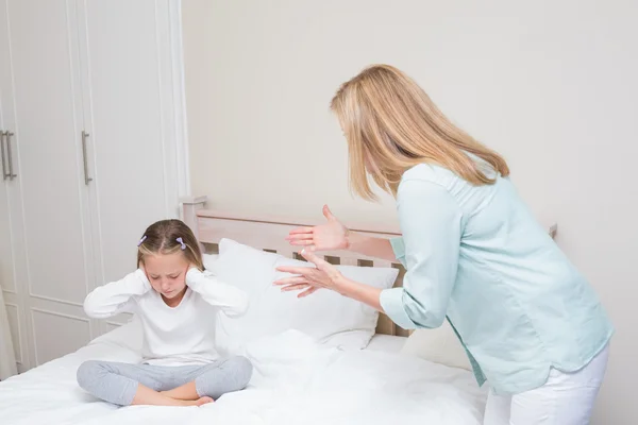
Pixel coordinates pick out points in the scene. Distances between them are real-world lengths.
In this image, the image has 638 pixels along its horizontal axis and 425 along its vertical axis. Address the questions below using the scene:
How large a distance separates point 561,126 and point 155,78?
62.6 inches

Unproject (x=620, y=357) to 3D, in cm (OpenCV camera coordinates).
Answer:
(95, 46, 199)

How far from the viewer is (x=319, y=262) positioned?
142 centimetres

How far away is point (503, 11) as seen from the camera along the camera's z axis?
201 centimetres

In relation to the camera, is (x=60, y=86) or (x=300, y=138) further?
(x=60, y=86)

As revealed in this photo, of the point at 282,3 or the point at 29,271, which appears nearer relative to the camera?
the point at 282,3

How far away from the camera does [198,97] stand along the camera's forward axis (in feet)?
8.48

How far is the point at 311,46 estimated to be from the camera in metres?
2.32

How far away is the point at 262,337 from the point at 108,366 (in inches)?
19.5

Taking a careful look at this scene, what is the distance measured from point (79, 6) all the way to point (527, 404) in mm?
2405

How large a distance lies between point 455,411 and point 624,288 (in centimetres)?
78

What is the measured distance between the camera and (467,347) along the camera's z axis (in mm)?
1421

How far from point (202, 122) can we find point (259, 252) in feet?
2.06

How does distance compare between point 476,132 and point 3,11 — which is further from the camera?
point 3,11

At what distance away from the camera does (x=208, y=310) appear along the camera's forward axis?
2.03m

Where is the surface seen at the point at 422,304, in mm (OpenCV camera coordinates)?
(208, 184, 1270)

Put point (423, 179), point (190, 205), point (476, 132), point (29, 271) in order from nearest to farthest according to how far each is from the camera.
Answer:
point (423, 179), point (476, 132), point (190, 205), point (29, 271)

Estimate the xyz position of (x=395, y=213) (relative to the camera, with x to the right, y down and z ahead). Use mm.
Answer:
(272, 2, 2266)

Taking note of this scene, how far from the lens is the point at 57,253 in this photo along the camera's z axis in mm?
3031

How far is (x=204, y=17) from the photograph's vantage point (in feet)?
8.24

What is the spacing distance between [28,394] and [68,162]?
141cm

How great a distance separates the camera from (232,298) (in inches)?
75.3

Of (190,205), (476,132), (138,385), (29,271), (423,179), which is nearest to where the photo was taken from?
(423,179)
